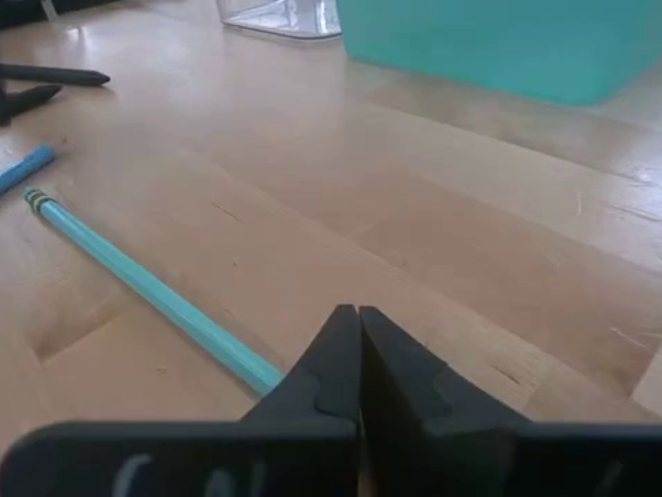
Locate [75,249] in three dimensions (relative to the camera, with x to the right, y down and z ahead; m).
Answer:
(-0.092, 0.000, 0.156)

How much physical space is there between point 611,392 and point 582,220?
6.6 centimetres

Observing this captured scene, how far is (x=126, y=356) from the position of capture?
118mm

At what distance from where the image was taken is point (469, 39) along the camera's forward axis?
0.238m

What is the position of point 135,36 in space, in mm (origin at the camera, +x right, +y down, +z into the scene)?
(-176, -190, 391)

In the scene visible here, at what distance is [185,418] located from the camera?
10.2 cm

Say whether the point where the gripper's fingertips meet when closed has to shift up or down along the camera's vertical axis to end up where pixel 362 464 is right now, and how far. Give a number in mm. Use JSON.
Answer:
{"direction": "down", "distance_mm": 26}

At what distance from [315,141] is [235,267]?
0.087 meters

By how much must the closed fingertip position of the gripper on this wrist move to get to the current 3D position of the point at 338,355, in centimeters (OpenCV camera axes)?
(-0.7, -0.2, -3.8)

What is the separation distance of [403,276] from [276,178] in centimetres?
7.5

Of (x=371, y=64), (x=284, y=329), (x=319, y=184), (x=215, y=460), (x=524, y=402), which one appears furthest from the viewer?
(x=371, y=64)

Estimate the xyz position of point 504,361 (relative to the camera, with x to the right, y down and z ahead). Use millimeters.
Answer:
(42, 28, 109)

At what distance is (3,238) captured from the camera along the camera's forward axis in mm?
165

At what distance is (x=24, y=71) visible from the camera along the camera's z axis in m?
0.319

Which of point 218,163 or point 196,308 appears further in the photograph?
point 218,163

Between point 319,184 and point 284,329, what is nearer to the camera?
point 284,329

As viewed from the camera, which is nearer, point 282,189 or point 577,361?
point 577,361

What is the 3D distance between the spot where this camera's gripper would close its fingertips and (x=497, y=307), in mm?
40

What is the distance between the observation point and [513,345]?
112 millimetres

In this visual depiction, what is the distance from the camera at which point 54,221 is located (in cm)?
16.7

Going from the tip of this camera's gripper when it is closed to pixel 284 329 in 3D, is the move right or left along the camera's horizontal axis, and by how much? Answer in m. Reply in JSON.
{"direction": "left", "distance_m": 0.021}

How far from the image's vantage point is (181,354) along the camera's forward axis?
117mm

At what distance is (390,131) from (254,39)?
0.200m

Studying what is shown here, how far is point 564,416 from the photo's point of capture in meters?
0.097

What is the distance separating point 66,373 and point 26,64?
0.349m

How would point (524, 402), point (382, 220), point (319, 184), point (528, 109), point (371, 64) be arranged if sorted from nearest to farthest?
point (524, 402)
point (382, 220)
point (319, 184)
point (528, 109)
point (371, 64)

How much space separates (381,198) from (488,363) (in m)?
0.077
